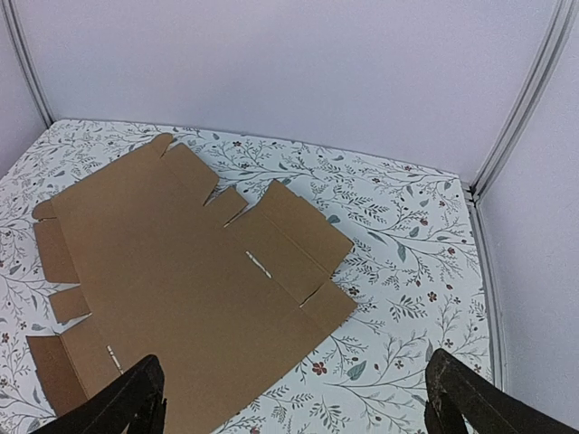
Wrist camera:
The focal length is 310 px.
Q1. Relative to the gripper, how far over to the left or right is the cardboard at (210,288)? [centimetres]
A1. 12 cm left

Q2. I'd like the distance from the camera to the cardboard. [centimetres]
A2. 43 cm

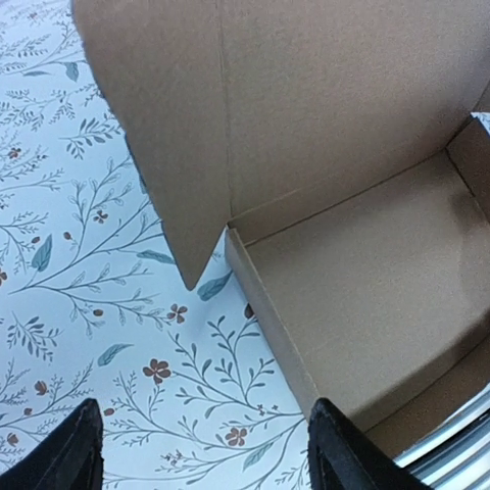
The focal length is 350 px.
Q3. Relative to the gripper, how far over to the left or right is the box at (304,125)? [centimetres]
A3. 5 cm right

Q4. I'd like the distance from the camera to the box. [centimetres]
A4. 16 cm

